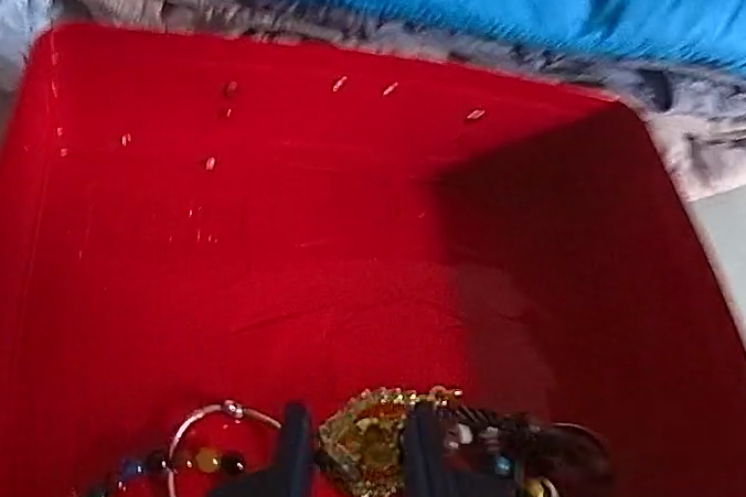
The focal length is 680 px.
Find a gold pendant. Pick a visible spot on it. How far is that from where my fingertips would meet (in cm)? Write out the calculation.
Where the fingertips would meet: pixel (357, 439), depth ≈ 13.1 cm
Gold pendant: pixel (363, 434), depth ≈ 12.5 cm
Forward = object depth − fingertip depth = 12.5 − 13.1 = -0.6 cm
Right of the fingertips ≈ 0.1 cm
Down from the fingertips ≈ -0.2 cm
Straight-line distance = √(forward² + right² + down²) = √((-0.6)² + 0.1² + (-0.2)²) = 0.6 cm
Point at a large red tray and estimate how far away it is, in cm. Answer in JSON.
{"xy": [203, 220], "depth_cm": 26.5}
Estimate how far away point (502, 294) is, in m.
0.28
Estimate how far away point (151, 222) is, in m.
0.26
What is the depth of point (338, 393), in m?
0.24
